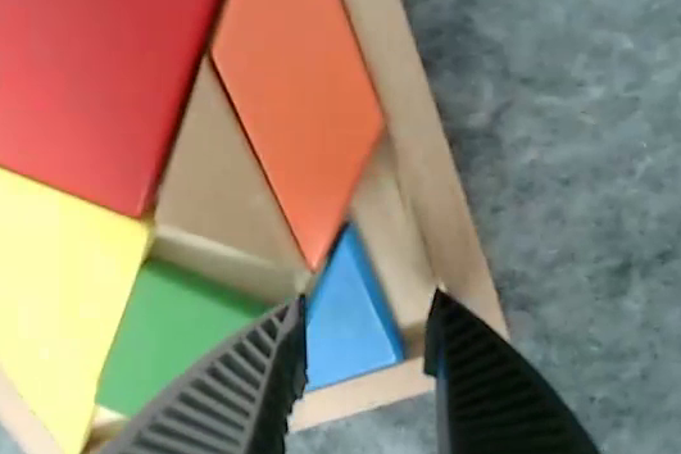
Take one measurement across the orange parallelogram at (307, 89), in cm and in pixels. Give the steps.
True size ≈ 2.6 cm
Edge pixels: (237, 115), (365, 69)
Size in the image = √((365 − 237)² + (115 − 69)²) = 136 px
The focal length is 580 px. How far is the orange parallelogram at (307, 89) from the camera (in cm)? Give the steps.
Depth = focal length × true size ÷ size in the image = 580 × 2.6 ÷ 136 = 11.1 cm
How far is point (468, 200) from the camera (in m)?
0.127
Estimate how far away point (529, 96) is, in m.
0.118
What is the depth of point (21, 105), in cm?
11.2
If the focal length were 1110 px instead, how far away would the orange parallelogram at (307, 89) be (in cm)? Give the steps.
Depth = focal length × true size ÷ size in the image = 1110 × 2.6 ÷ 136 = 21.2 cm
